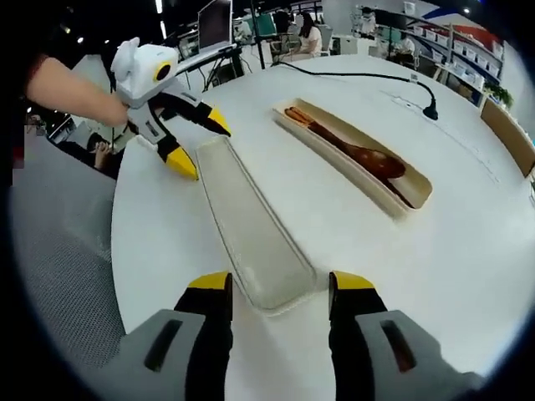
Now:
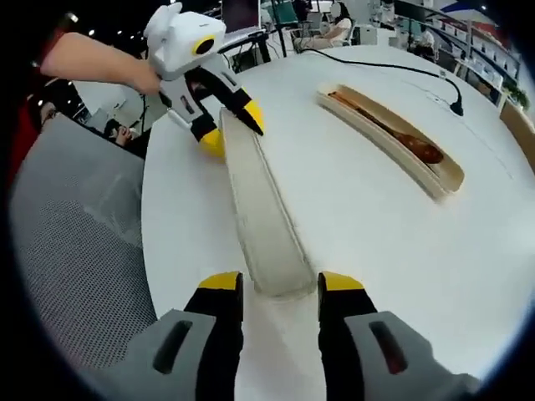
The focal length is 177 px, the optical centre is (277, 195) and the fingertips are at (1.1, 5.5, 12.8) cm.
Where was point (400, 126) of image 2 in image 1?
[356, 138]
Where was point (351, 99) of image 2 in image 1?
[307, 114]
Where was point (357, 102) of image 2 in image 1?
[313, 116]
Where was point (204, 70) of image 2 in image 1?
[165, 94]
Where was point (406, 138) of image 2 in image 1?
[362, 151]
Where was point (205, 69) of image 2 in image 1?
[166, 93]
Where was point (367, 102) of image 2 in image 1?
[322, 115]
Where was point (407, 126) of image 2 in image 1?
[364, 138]
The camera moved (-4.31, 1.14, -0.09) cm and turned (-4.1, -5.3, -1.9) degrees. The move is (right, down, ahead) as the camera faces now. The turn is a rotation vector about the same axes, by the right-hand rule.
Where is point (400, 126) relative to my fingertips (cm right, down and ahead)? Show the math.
Match in image 1: (356, 138)
Lens distortion: too large to triangulate
Depth ≈ 17.2 cm
Right of the camera ≈ 15.7 cm
Down from the camera ≈ -8.7 cm
From the fingertips = (right, down, depth) − fingertips = (15.7, -8.7, 17.2) − (1.1, 5.5, 12.8) = (14.6, -14.2, 4.4) cm
Between the fingers? no
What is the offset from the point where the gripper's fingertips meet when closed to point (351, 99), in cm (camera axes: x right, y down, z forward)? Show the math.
Match in image 1: (307, 114)
Lens distortion: too large to triangulate
Depth ≈ 22.6 cm
Right of the camera ≈ 11.4 cm
Down from the camera ≈ -14.6 cm
From the fingertips = (right, down, depth) − fingertips = (11.4, -14.6, 22.6) − (1.1, 5.5, 12.8) = (10.3, -20.1, 9.8) cm
Between the fingers? no
